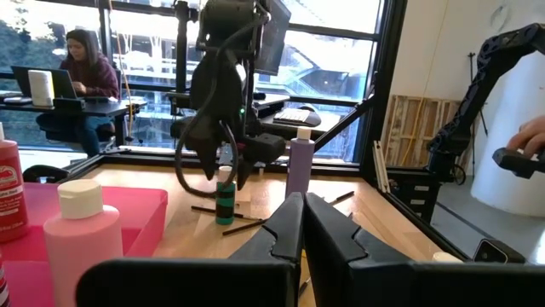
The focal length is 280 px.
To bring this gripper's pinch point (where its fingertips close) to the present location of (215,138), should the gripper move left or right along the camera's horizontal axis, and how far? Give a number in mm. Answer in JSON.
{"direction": "left", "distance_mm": 90}

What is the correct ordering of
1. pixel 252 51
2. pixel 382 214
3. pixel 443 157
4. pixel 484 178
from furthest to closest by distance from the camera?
pixel 484 178 → pixel 443 157 → pixel 382 214 → pixel 252 51

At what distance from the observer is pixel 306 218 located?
8.8 cm

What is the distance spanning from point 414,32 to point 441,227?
2051mm

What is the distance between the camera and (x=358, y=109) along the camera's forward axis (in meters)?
0.760

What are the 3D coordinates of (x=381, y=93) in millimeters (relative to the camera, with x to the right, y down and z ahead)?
(292, -173, 756)

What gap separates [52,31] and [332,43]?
121.27 inches

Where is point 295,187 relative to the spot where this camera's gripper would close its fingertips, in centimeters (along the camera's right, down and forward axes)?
(3.2, 4.6, 46.8)

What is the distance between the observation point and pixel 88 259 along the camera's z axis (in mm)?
213

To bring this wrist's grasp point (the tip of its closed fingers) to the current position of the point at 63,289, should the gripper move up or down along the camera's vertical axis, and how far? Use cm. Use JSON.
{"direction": "down", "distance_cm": 8.6}

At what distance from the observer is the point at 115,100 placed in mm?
2278

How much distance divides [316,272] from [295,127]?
1.048m

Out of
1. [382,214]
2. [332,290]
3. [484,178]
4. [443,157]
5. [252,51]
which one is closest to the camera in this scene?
[332,290]

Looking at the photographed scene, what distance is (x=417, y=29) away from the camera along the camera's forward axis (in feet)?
9.746

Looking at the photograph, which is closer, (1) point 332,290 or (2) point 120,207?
(1) point 332,290

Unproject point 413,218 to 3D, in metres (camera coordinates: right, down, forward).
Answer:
(0.289, 0.131, 0.573)

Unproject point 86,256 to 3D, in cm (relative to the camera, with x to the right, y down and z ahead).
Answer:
(-14.7, 7.8, 21.2)

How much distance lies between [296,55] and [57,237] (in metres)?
3.319

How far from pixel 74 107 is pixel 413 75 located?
323.2 centimetres

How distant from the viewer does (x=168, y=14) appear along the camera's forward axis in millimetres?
3074

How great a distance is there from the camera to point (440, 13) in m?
2.951

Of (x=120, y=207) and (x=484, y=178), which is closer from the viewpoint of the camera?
(x=120, y=207)

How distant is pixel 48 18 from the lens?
288.0 centimetres

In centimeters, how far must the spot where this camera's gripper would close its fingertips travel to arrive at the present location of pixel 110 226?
18.9

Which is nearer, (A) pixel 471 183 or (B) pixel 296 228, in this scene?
(B) pixel 296 228

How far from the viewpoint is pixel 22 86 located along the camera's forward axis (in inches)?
75.26

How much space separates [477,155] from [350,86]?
1652 mm
